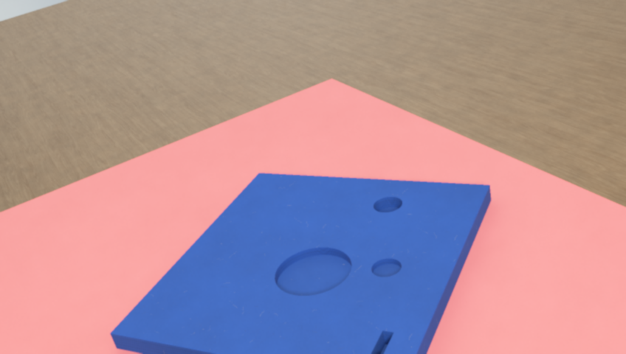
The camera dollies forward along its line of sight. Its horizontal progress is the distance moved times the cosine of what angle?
28 degrees
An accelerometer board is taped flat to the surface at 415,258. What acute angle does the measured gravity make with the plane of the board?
90 degrees
